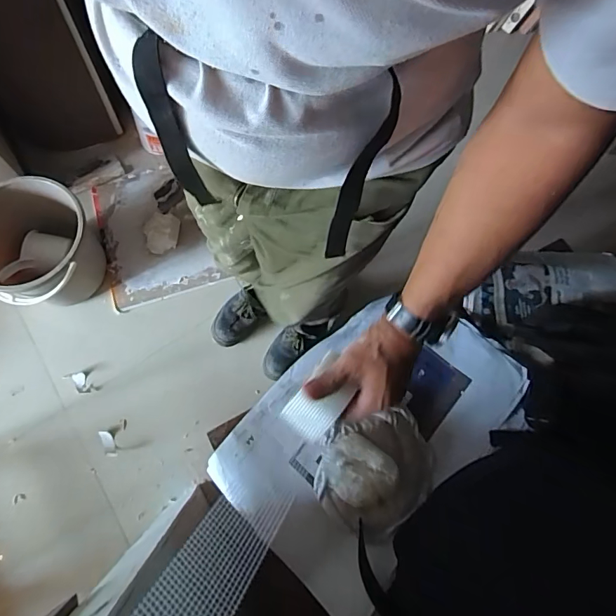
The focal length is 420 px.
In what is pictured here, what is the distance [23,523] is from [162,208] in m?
0.92

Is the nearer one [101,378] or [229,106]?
[229,106]

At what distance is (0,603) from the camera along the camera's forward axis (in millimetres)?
968

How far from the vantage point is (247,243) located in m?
0.69

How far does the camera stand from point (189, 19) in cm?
19.6

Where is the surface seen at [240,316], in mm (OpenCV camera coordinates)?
(-194, 20, 1204)

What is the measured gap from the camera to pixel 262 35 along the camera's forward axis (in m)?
0.19

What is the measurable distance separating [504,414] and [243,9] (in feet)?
2.46

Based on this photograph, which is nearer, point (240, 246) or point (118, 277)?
point (240, 246)

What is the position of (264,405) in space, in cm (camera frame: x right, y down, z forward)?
(-7.8, 16.2, 75.0)

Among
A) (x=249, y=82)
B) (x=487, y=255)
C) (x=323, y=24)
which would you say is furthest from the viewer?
(x=487, y=255)

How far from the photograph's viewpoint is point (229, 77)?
26.2cm

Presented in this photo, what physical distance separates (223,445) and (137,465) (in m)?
0.55

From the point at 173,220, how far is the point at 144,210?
0.13 meters

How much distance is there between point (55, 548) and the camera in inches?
39.99

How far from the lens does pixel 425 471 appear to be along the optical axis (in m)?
0.74

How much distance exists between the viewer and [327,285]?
634 mm

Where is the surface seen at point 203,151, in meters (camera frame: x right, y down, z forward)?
(-0.086, -0.129, 0.328)

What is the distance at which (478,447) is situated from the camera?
2.459 feet

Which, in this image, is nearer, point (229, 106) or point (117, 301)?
point (229, 106)

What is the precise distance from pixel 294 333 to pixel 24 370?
2.503ft

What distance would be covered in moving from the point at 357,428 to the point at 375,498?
3.95 inches

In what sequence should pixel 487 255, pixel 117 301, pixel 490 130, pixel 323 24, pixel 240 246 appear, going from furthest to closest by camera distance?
pixel 117 301 → pixel 240 246 → pixel 487 255 → pixel 490 130 → pixel 323 24
